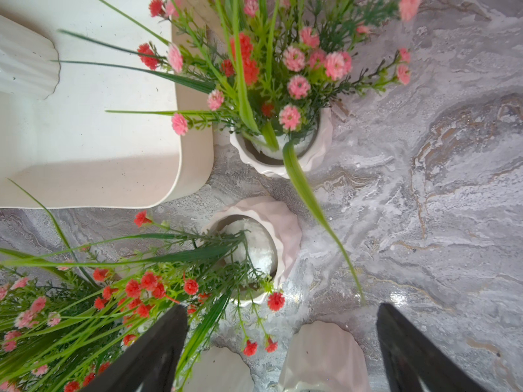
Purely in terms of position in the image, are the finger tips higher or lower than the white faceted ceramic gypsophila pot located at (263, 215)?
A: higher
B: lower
B
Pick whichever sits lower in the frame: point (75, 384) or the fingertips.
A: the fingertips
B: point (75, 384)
B
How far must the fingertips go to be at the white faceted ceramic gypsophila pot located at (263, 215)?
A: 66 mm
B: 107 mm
B
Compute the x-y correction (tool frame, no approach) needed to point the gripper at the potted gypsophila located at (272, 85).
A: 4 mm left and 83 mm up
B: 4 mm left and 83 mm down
A
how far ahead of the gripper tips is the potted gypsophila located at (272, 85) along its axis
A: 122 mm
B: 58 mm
B
